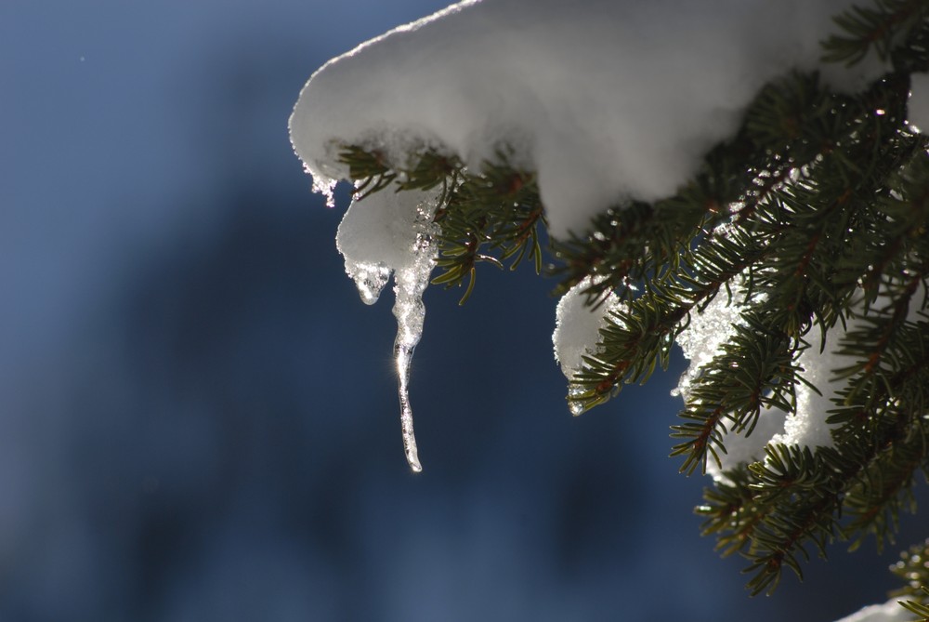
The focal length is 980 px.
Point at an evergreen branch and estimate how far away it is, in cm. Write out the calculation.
Location: (736, 391)
Opposite edges: (680, 469), (782, 334)
Size in pixels = √((782 − 680)² + (469 − 334)²) = 169 px
True size ≈ 6.0 cm
Distance from the camera = focal length × true size ÷ size in pixels = 980 × 6.0 ÷ 169 = 34.8 cm
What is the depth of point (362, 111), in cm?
30.7
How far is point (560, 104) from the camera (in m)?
0.296
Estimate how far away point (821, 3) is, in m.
0.290
